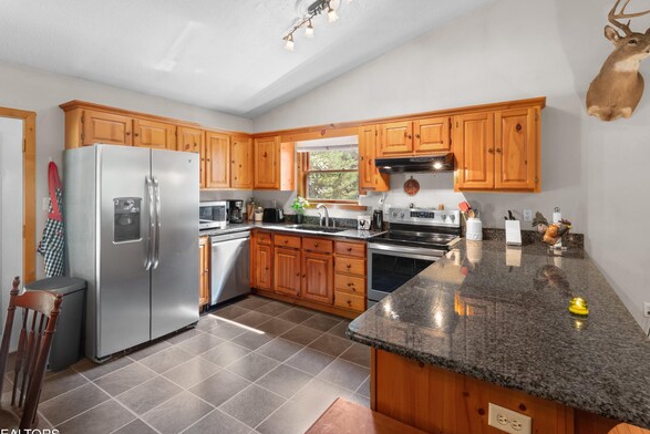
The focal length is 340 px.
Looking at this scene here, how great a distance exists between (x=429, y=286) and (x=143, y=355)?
8.24 ft

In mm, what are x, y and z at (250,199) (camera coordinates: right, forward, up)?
(-1120, 5090, 256)

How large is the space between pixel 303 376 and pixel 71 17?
3157mm

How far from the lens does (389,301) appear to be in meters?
1.51

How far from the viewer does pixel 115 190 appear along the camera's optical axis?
9.07ft

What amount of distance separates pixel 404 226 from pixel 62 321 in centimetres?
330

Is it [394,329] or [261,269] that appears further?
[261,269]

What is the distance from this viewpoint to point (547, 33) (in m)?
3.14

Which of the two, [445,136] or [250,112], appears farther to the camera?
[250,112]

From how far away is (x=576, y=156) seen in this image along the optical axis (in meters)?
3.05

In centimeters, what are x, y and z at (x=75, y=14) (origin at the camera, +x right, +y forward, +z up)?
(-180, 242, 146)

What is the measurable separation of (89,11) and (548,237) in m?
3.86

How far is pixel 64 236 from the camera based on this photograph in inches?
119

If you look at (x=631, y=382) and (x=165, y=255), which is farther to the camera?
(x=165, y=255)

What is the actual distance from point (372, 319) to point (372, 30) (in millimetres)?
3113

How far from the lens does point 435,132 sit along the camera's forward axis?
11.2ft

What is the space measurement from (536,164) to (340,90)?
94.4 inches

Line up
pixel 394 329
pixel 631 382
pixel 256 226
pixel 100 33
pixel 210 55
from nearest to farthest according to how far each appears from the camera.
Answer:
pixel 631 382 < pixel 394 329 < pixel 100 33 < pixel 210 55 < pixel 256 226

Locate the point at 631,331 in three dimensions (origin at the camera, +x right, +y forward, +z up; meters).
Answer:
(1.05, 1.20, -0.39)

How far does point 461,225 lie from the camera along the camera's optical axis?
11.7ft

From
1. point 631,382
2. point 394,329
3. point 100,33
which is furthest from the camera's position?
point 100,33

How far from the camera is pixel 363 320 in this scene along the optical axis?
1.29 m

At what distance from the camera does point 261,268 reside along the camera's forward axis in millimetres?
4342
